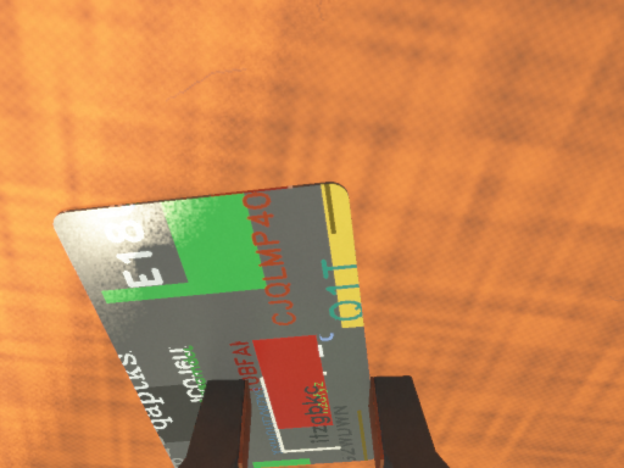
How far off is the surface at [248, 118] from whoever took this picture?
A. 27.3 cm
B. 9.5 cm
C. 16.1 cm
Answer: B
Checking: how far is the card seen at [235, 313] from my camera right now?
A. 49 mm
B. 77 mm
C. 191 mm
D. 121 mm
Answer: D
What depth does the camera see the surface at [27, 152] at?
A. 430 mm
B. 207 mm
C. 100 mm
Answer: C
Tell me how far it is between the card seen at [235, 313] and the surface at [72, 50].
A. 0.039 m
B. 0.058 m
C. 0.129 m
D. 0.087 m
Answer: B
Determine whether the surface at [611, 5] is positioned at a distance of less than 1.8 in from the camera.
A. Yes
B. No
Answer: B
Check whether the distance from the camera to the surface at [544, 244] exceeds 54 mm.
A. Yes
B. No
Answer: A
